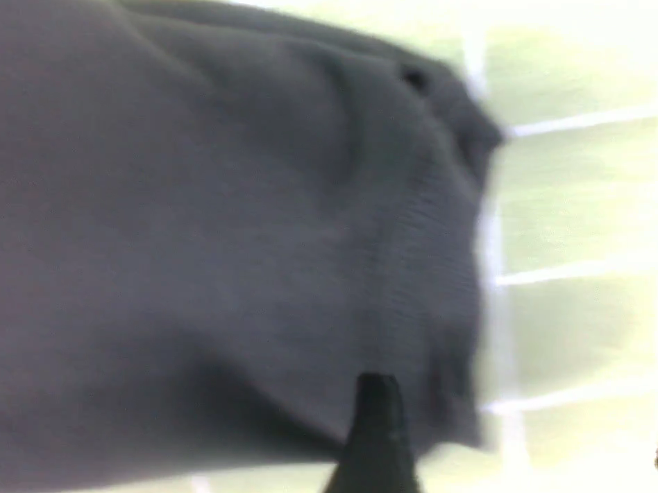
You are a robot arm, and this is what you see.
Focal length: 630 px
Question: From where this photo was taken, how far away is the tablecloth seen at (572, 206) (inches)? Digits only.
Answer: 6.2

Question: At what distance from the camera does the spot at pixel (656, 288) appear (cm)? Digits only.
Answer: 16.5

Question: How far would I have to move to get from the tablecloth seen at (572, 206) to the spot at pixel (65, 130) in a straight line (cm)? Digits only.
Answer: 12.0

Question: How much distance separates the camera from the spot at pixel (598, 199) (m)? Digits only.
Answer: 0.157

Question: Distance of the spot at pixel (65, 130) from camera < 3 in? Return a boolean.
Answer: false

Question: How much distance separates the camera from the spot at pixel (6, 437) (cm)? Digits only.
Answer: 15.7

